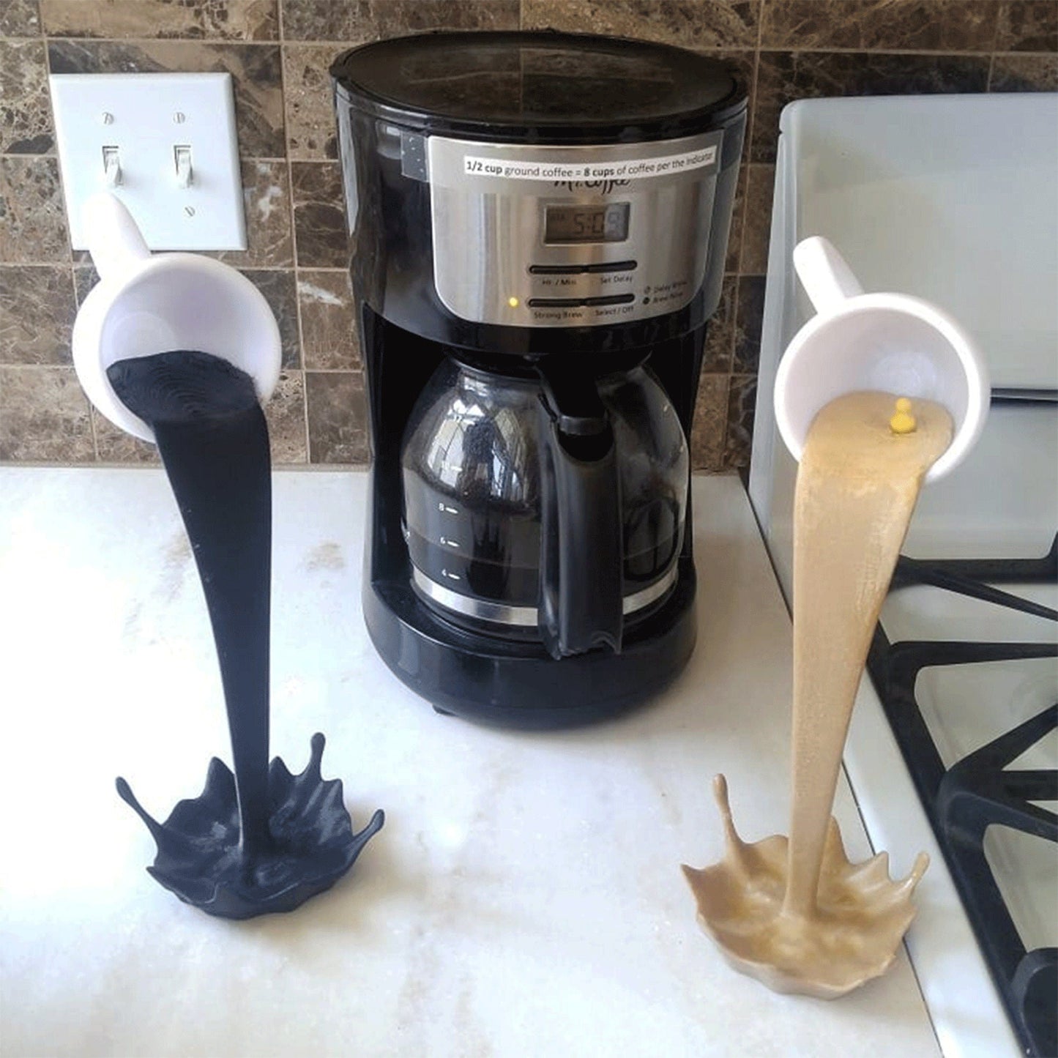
### is the white mug at pixel x=164, y=311 thinner than 7 cm across
Answer yes or no.
no

### Would you mind estimating how wide the glass carafe is?
about 15.8 cm

### Along its longest axis, how long is the tan pouring coffee sculpture at pixel x=837, y=618?
about 30.9 cm

### Can you tell how far the black pouring coffee sculpture at pixel x=230, y=546 is from the camera?
about 88.6 cm

### Estimate the distance that separates the black coffee maker lid at pixel x=539, y=88 and the coffee maker at pixel x=532, y=354.
about 13.4 cm

### I need the length of the black coffee maker lid.
about 20.5 cm

